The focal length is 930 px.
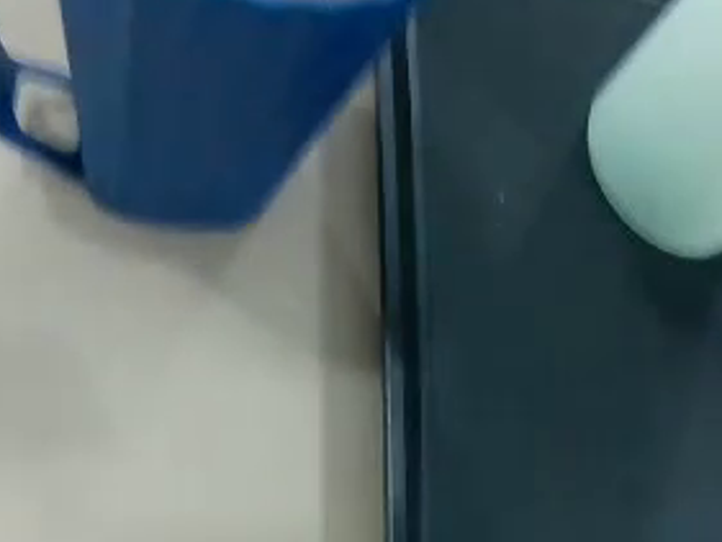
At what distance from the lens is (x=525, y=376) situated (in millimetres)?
260

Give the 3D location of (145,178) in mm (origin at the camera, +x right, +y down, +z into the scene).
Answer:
(-50, -22, 212)

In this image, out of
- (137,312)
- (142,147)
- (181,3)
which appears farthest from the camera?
(137,312)

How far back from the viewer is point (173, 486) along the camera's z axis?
22.2cm

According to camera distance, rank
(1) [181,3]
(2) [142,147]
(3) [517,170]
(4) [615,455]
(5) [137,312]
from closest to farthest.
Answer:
(1) [181,3] < (2) [142,147] < (5) [137,312] < (4) [615,455] < (3) [517,170]

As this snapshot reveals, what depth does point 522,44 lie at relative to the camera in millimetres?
302

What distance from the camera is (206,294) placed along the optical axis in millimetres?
242

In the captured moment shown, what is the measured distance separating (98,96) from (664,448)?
0.190 meters

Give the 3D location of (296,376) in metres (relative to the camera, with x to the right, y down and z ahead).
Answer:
(-0.017, 0.027, 0.242)

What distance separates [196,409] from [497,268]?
0.317 ft

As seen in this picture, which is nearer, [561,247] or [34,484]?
[34,484]

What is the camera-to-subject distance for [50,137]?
0.241 m

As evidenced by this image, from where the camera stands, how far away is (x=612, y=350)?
10.78 inches

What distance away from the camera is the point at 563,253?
0.917 feet

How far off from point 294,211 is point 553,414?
0.304ft

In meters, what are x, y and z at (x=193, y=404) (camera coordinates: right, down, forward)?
(-0.042, 0.033, 0.231)

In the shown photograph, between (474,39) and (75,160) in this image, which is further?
(474,39)

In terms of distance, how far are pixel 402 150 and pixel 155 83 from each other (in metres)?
0.111

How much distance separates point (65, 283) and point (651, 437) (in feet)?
0.571

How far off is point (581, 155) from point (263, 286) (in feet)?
0.380

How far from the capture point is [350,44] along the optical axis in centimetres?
15.8

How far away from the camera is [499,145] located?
0.284 m

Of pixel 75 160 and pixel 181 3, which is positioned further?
pixel 75 160
